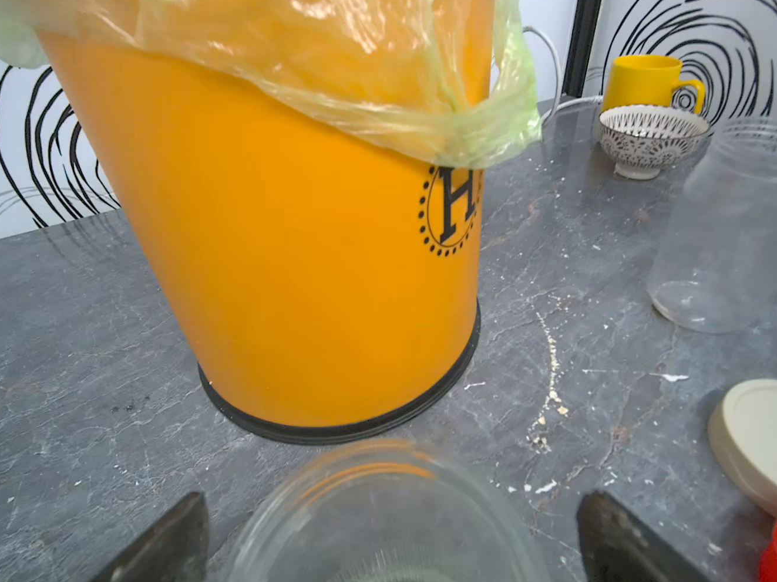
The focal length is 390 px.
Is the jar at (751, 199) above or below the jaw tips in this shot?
above
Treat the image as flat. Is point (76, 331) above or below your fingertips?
above
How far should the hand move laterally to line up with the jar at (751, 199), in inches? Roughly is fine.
8 to the right
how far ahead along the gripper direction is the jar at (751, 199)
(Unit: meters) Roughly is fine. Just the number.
0.17
